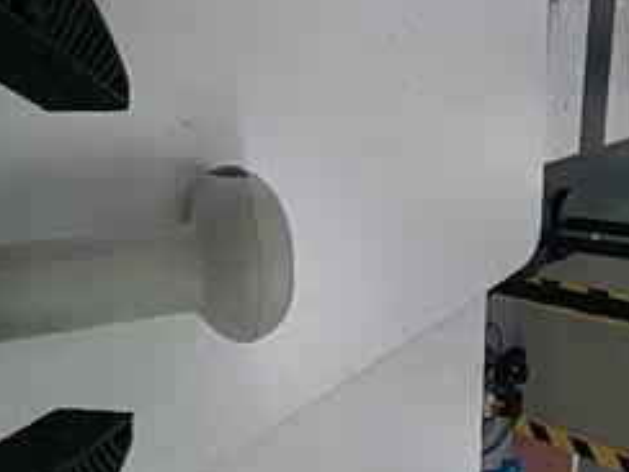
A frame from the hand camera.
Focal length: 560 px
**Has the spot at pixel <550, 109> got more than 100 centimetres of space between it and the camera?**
yes

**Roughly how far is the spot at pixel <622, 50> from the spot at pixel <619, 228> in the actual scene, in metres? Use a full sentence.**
The spot at pixel <622, 50> and the spot at pixel <619, 228> are 1.007 metres apart.

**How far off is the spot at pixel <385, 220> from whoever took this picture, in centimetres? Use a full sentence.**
From the viewpoint of this photo, the spot at pixel <385, 220> is 36.9 centimetres away.

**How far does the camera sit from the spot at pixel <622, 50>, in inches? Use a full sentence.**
The spot at pixel <622, 50> has a depth from the camera of 108.6 inches.

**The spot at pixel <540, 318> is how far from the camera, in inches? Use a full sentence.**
The camera sees the spot at pixel <540, 318> at a depth of 89.6 inches.

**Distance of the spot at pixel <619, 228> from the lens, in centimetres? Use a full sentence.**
In camera coordinates, the spot at pixel <619, 228> has a depth of 236.1 centimetres.

